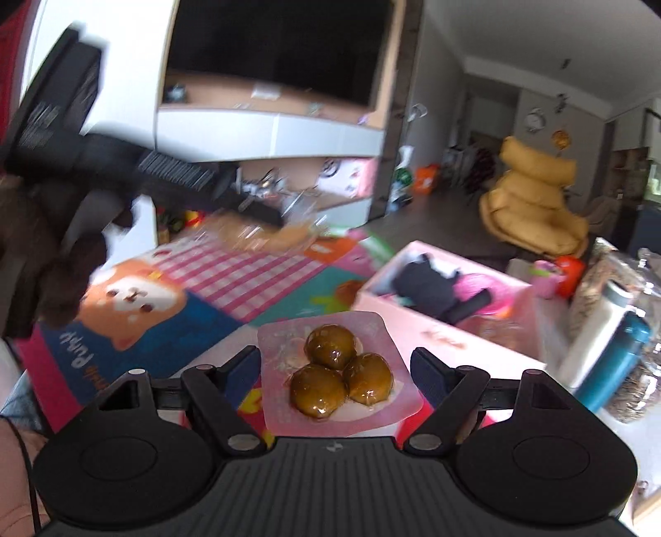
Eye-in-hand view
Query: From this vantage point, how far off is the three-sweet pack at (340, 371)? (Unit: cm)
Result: 12.7
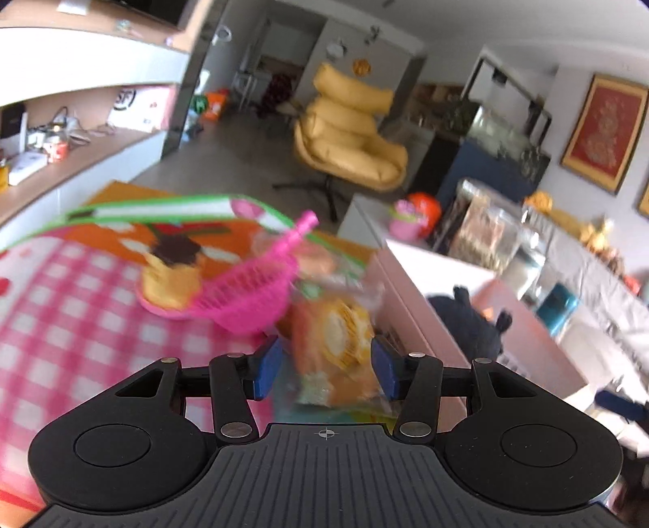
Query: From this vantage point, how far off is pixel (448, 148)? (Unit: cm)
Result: 203.2
